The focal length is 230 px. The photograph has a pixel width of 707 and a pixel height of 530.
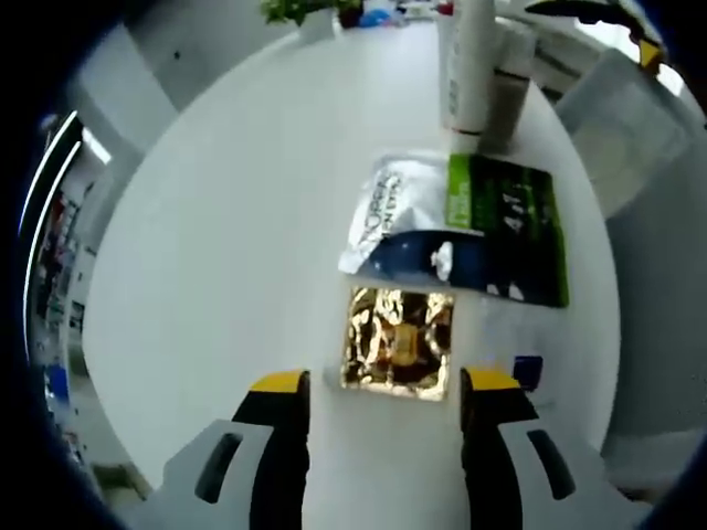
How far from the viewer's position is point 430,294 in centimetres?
13.8

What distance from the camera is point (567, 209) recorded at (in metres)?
0.14

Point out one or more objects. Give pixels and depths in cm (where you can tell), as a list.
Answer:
- white tube [464,65]
- gold foil packet [397,356]: 12.9 cm
- small blue-marked label [528,369]: 11.2 cm
- silver sachet [392,210]: 16.1 cm
- round white table [222,222]: 19.5 cm

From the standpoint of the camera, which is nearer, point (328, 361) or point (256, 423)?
point (256, 423)

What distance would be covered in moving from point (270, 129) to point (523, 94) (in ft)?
0.94

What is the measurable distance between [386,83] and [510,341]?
13.01 inches

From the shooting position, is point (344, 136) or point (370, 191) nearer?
point (370, 191)

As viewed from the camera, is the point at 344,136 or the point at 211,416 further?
the point at 344,136

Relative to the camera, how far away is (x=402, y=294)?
0.14 metres

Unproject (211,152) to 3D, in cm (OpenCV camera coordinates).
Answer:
(-25.6, -18.4, 26.2)

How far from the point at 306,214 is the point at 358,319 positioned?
9.4cm

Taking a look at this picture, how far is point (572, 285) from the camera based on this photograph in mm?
123

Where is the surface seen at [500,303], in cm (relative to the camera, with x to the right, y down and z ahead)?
(7.6, 1.9, 12.9)

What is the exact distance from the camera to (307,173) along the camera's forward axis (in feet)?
0.64

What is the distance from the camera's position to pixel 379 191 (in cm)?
17.0

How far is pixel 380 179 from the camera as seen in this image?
0.17 meters

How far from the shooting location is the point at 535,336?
0.12 m

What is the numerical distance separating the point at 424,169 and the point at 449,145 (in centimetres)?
4.1
